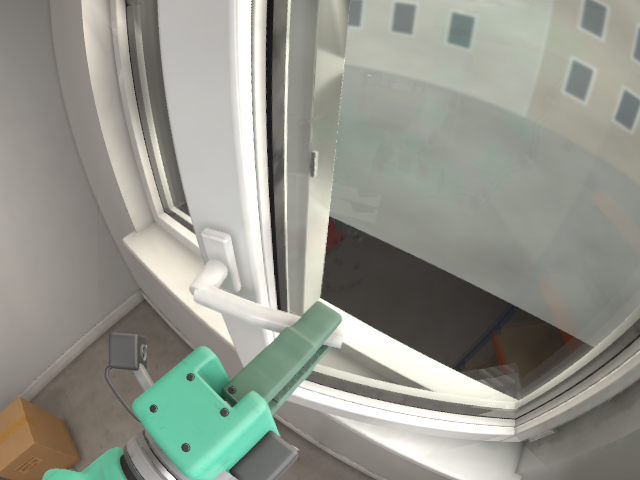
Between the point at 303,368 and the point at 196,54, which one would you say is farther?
the point at 303,368

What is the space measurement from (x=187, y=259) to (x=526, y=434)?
1.000 metres

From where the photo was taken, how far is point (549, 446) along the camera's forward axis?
0.338 meters

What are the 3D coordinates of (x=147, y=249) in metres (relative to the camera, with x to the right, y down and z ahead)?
(-0.580, 0.032, 0.836)

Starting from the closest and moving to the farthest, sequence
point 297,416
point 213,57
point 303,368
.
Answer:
point 213,57, point 303,368, point 297,416

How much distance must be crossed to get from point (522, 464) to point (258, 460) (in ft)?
2.225

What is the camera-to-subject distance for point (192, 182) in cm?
19.8

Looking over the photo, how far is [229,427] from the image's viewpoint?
9.8cm

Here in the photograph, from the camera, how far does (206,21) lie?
0.116m

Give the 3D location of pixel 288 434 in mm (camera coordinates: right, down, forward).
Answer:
(-165, 1021, 1247)

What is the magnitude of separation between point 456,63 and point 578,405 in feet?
6.056

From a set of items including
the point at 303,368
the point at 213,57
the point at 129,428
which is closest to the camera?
the point at 213,57

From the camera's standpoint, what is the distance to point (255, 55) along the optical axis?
145 mm

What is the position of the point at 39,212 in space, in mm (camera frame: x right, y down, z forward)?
(-1411, -138, 929)

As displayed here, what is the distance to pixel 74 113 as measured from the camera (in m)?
0.774

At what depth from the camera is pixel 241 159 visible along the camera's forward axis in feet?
0.572

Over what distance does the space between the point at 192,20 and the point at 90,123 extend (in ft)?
3.012

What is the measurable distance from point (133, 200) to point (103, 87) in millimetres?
400

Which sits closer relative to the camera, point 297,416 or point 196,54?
point 196,54

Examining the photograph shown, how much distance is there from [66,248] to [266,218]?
64.31 inches

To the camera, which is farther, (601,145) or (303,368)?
(601,145)

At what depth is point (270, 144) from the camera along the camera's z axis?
0.656 feet

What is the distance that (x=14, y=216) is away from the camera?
80.0cm
